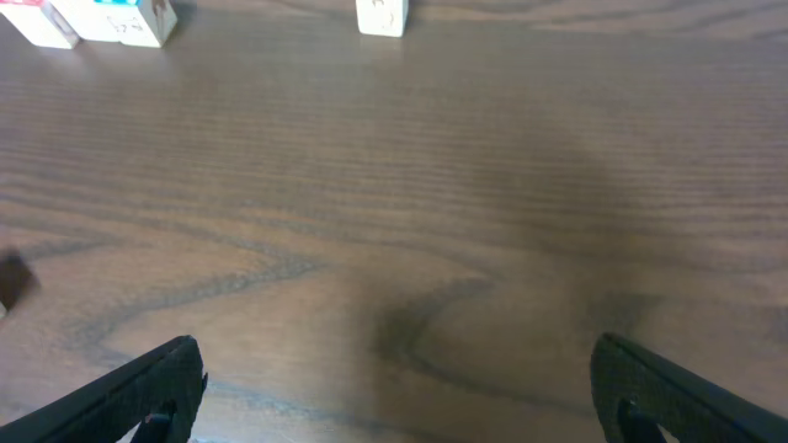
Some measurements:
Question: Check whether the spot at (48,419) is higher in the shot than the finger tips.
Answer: no

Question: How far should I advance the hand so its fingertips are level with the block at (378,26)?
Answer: 21.7 centimetres

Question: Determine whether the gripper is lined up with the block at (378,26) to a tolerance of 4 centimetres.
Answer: no

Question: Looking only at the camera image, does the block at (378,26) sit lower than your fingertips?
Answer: no

